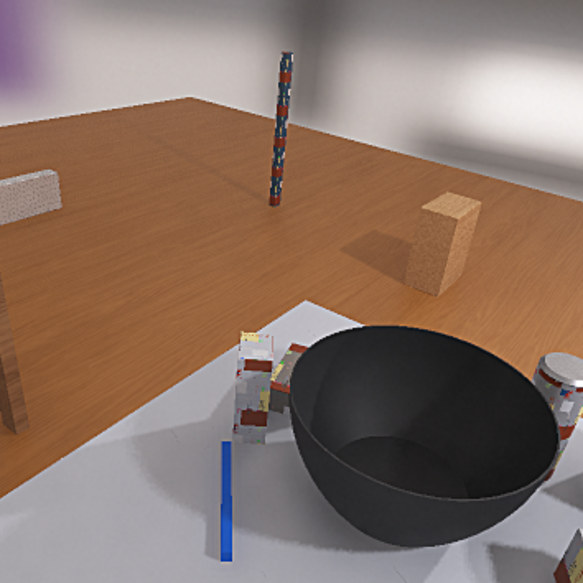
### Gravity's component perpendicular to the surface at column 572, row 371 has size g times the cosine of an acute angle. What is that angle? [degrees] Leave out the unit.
1

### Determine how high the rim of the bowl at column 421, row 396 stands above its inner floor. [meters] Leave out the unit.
0.114

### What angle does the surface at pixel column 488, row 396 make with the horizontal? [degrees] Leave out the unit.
73

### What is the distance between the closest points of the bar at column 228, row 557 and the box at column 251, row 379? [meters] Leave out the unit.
0.010

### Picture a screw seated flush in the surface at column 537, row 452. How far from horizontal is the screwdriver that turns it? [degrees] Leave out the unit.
14

